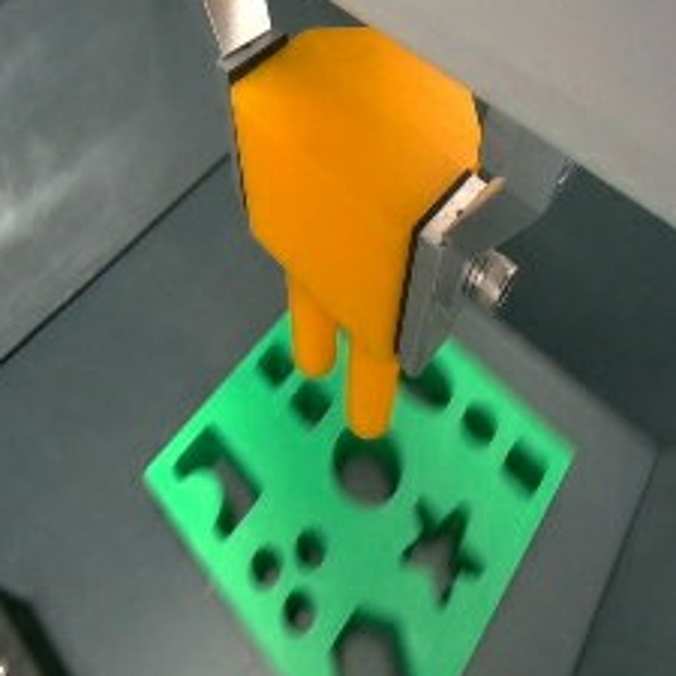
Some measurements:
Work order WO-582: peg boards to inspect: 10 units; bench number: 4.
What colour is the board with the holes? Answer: The board is green.
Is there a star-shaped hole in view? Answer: Yes, there is.
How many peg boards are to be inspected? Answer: 10 units
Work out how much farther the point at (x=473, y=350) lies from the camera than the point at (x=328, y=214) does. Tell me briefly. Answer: Just about 32.1 cm.
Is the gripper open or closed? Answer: The gripper is closed around an object.
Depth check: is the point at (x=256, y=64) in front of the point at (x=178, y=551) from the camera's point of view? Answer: yes
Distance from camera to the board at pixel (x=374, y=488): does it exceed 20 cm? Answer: yes
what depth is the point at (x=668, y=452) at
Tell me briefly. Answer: 40.7 cm or so.
